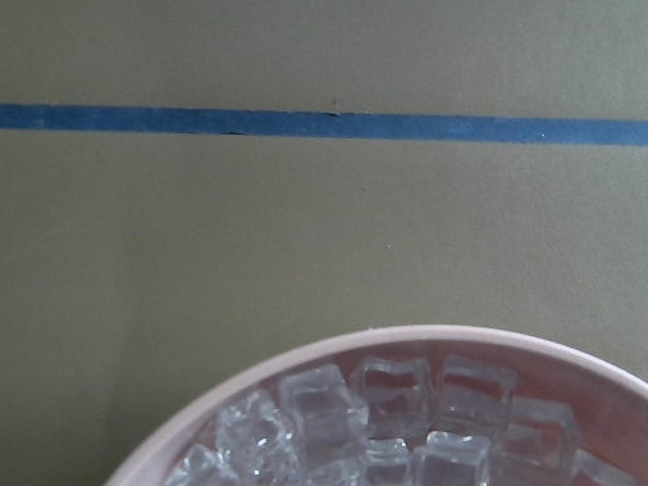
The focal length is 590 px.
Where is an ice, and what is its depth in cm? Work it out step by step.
Pixel: (453, 462)
Edges: (414, 476), (485, 484)
Size in the image = sqrt((485 - 414)**2 + (484 - 476)**2) = 71 px
True size ~ 2.3 cm
Depth = focal length * true size / size in the image = 590 * 2.3 / 71 = 19.1 cm
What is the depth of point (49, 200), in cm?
23.9
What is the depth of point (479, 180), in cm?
24.2
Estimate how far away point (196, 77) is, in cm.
23.9
